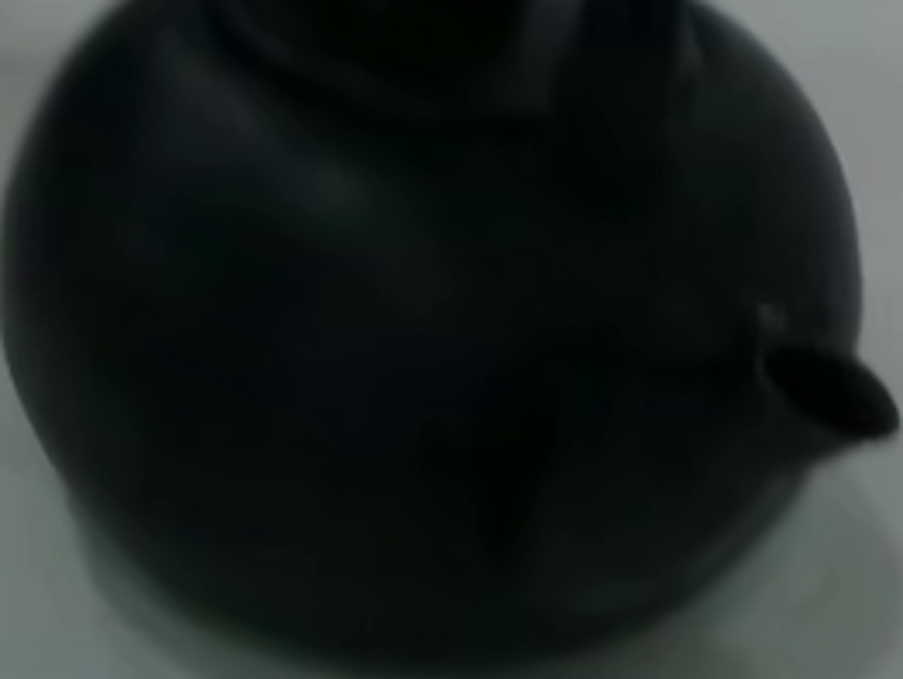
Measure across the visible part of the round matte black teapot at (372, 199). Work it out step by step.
True size ≈ 11.7 cm
Edge pixels: (6, 282), (803, 102)
Apparent size = √((803 − 6)² + (282 − 102)²) = 817 px
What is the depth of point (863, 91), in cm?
50.6
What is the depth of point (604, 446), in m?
0.264
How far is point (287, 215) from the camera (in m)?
0.269
